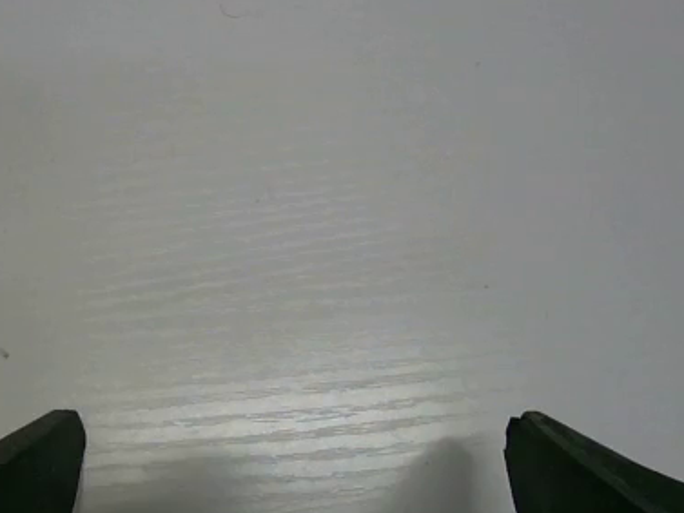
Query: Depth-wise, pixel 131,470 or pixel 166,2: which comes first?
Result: Pixel 131,470 is in front.
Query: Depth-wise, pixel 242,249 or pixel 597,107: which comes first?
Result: Pixel 242,249 is in front.
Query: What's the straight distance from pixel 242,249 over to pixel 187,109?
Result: roughly 38 millimetres
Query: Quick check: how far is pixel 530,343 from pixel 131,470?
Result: The distance is about 99 millimetres.
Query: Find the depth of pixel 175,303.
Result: Its depth is about 162 millimetres.
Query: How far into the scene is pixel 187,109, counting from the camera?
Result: 179 millimetres or so.
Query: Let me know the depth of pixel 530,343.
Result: The camera is 177 millimetres from pixel 530,343.
